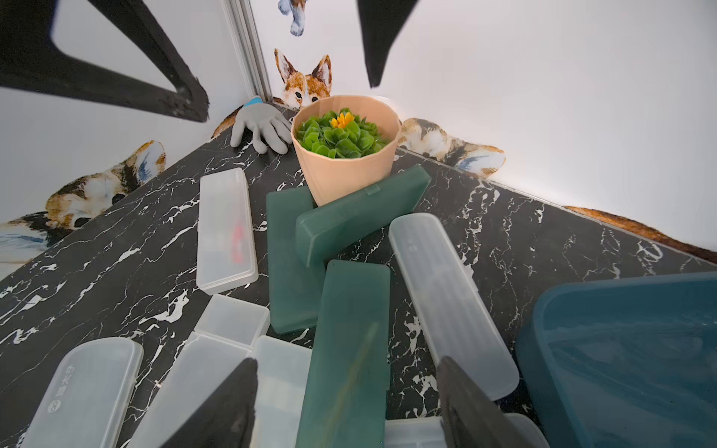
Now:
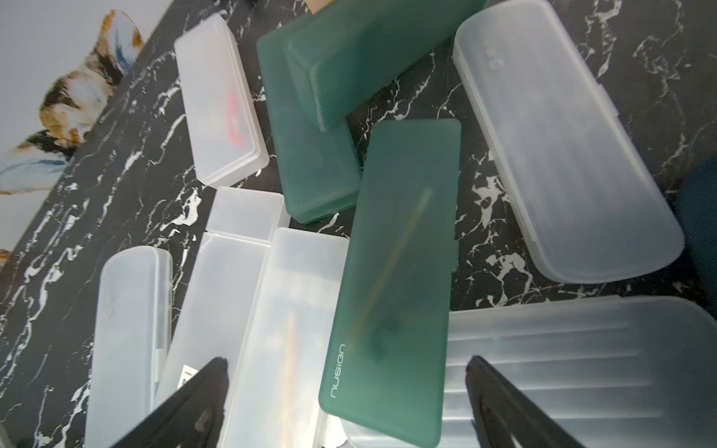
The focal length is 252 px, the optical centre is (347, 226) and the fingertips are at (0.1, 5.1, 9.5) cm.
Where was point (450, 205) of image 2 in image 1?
[386, 332]
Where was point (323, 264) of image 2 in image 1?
[291, 371]
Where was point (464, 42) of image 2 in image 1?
[395, 231]
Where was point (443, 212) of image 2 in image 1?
[383, 340]
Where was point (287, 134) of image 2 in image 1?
[280, 263]
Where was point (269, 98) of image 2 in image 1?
[269, 234]
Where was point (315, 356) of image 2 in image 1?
out of view
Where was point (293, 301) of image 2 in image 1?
[263, 404]
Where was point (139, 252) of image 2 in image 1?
[113, 344]
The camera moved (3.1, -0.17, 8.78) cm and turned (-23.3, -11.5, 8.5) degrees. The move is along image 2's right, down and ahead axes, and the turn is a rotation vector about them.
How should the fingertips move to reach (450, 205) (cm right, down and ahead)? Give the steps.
Match in image 1: (386, 332)
Lens distortion: small, but non-square pixels can throw off triangulation
Estimated depth: about 14.5 cm
Right of the camera = (x - centre x) * depth / focal length = (450 - 347) * 14.5 / 252 = 5.9 cm
Down from the camera = (y - centre y) * depth / focal length = (205 - 226) * 14.5 / 252 = -1.2 cm
From the fingertips = (right, down, depth) - fingertips = (5.9, -1.2, 14.5) - (0.1, 5.1, 9.5) = (5.8, -6.3, 5.0) cm
Would the fingertips close on that exact spot? no
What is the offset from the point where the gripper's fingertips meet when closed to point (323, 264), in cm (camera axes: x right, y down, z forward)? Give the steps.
Match in image 1: (291, 371)
Lens distortion: small
Without the rotation = (291, 371) rotated by (23.3, 11.5, -8.5) degrees = (359, 256)
Shift in x = 359 - 323 = 36 px
Pixels from centre = 359 - 347 = 12 px
Depth = (focal length * move right - pixels from centre * move ahead) / shift = (252 * 3.1 - 12 * 8.78) / 36 = (781.2 - 105.36) / 36 = 675.84 / 36 = 18.8 cm
Right of the camera = (x - centre x) * depth / focal length = (323 - 347) * 18.8 / 252 = -1.8 cm
Down from the camera = (y - centre y) * depth / focal length = (264 - 226) * 18.8 / 252 = 2.8 cm
From the fingertips = (right, down, depth) - fingertips = (-1.8, 2.8, 18.8) - (0.1, 5.1, 9.5) = (-1.9, -2.3, 9.3) cm
Would the fingertips close on that exact spot? no
